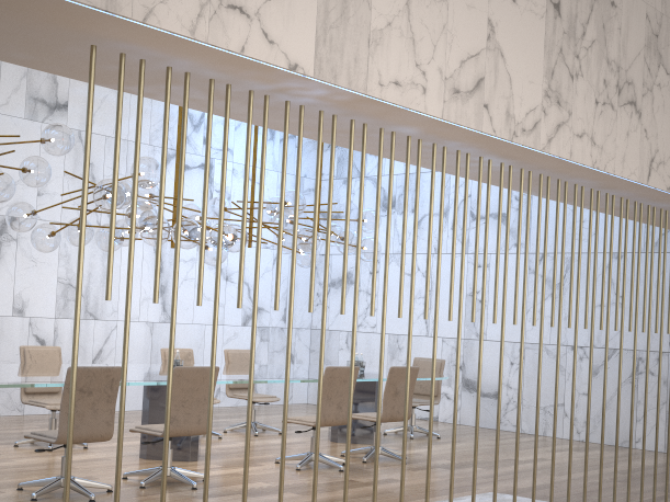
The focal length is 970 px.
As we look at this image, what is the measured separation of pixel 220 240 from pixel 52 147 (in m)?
4.42

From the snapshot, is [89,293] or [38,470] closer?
[38,470]

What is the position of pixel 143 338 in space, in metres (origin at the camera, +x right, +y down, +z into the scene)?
(-2.71, 1.23, 13.55)

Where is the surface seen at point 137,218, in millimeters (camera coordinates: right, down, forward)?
(-1693, -277, 8277)

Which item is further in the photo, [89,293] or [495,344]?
[495,344]

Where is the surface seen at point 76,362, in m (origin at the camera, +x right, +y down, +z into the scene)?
(-0.99, 0.43, 3.67)

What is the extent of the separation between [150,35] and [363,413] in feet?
23.0

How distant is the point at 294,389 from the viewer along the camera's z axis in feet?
52.2

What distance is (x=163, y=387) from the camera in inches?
362

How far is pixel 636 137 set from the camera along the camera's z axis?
6.84 m

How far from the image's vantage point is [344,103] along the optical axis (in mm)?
4809

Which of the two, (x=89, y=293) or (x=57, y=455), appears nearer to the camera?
(x=57, y=455)

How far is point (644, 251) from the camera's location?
12.7 metres

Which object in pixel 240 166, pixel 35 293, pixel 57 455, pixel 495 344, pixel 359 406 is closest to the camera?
pixel 57 455

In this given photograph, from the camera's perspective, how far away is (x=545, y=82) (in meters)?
5.88

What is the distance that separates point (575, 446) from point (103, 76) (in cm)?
946

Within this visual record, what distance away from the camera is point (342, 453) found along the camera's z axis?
1016cm

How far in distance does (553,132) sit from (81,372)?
3688 mm

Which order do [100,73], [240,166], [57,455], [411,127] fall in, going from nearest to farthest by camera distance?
[100,73]
[411,127]
[57,455]
[240,166]

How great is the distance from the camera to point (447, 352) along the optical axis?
14444 millimetres

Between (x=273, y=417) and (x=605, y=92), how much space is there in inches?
331

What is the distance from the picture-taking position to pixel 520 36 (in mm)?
5663

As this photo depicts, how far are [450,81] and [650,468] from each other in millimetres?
7066
